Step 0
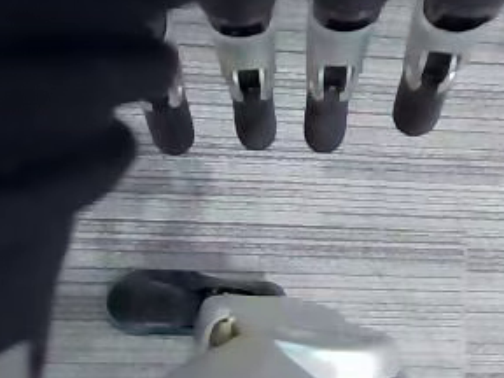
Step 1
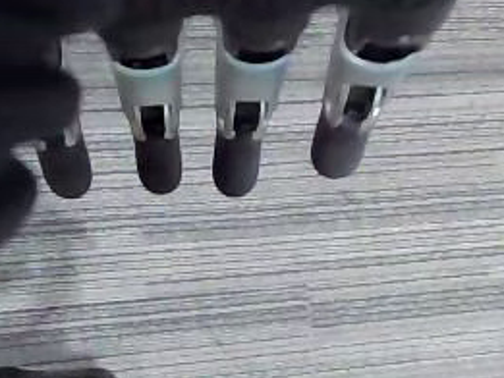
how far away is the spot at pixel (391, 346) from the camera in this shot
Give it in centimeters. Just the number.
65.4
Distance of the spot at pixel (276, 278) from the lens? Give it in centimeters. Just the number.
63.4
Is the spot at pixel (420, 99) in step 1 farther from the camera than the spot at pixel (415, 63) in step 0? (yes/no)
Yes
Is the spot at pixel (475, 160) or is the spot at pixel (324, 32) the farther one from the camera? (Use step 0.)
spot at pixel (475, 160)
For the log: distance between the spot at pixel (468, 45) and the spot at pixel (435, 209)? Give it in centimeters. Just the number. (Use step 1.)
18.5
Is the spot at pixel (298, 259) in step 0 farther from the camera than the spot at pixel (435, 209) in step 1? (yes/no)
No
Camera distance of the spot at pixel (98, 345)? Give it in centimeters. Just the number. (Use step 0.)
54.9
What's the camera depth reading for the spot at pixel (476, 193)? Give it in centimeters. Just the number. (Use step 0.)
62.5
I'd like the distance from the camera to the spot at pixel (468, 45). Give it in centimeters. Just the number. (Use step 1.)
74.4
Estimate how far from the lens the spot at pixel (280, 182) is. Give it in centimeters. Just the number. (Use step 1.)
65.6
